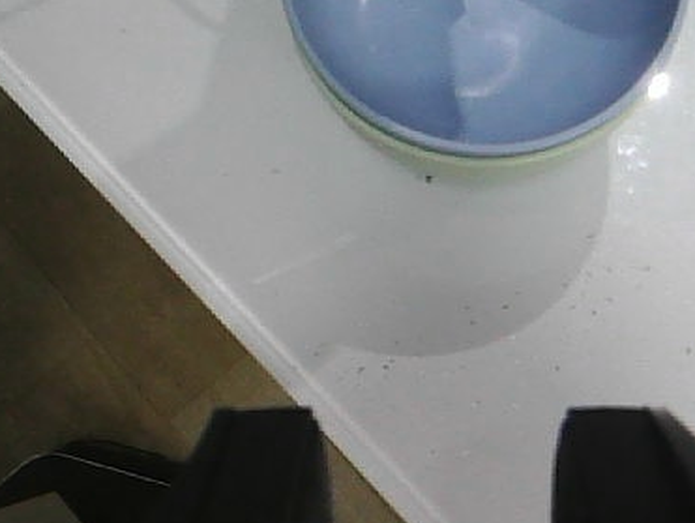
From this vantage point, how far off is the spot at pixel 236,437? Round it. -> ~4 in.
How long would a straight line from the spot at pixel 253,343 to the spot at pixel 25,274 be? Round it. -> ~39 in.
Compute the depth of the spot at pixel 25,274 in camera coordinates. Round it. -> ~49 in.
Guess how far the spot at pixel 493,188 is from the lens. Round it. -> ~13 in.
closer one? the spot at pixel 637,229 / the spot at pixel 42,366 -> The spot at pixel 637,229.
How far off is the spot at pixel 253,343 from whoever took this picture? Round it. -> ~13 in.
